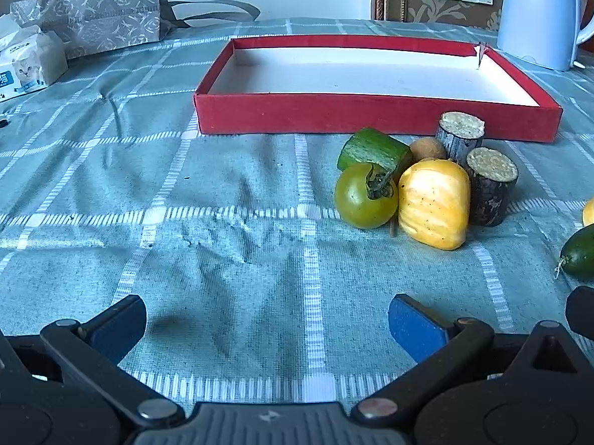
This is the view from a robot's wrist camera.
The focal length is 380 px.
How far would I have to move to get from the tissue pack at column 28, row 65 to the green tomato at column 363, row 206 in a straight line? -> About 0.505 metres
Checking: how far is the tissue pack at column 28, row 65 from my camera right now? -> About 0.429 metres
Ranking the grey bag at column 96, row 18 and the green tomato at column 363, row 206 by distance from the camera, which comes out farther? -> The grey bag
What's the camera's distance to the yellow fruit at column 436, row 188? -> About 0.171 metres
